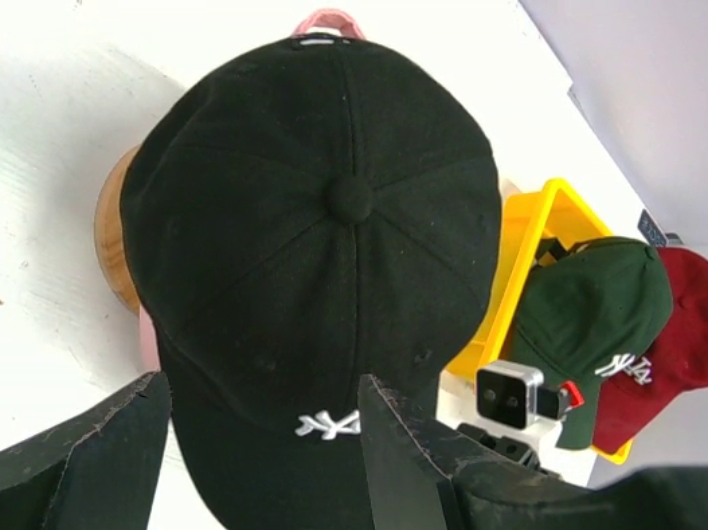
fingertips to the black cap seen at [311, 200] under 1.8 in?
nope
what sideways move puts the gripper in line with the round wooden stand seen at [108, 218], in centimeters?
left 11.5
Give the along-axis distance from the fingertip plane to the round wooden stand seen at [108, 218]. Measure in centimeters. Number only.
20.4
